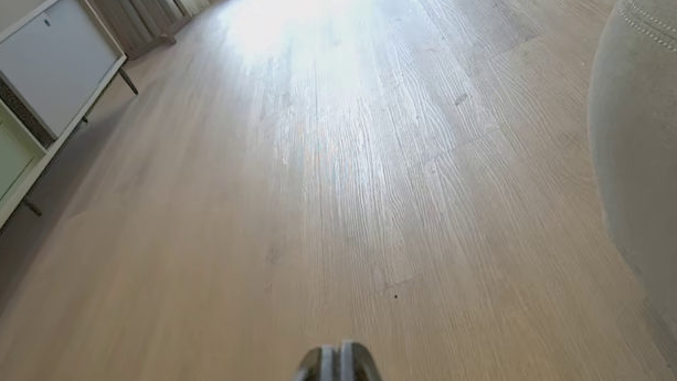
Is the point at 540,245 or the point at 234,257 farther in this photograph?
the point at 234,257

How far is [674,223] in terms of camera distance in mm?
351

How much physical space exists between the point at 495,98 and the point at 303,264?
1.670 feet

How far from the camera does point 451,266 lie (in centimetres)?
79.8

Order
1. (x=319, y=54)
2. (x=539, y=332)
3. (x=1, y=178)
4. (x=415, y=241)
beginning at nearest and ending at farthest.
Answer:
1. (x=539, y=332)
2. (x=415, y=241)
3. (x=1, y=178)
4. (x=319, y=54)

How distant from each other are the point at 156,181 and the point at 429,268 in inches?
44.13

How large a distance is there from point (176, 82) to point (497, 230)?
2.064 m

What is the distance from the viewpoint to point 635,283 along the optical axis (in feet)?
2.066

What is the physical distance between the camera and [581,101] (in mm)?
972

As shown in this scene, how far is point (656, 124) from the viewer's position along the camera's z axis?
1.160 feet

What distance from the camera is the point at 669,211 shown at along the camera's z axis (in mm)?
353

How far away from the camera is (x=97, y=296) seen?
1.265 metres

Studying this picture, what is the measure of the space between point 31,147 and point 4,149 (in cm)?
11.0

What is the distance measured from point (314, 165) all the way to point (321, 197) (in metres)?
0.150

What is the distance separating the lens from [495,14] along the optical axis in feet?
4.731

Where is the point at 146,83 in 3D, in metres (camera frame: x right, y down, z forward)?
(-0.982, -0.538, 2.869)

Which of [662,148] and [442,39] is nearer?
[662,148]

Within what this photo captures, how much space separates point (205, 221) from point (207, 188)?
16.8 cm

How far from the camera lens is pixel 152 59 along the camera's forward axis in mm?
3255

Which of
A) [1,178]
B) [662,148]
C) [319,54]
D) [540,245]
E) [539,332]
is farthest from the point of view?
[319,54]

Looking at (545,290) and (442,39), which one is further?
(442,39)

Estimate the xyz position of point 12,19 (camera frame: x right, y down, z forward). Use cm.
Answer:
(-149.9, -78.1, 259.4)

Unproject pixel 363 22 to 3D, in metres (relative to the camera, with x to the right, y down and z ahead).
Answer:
(0.084, -0.548, 1.904)
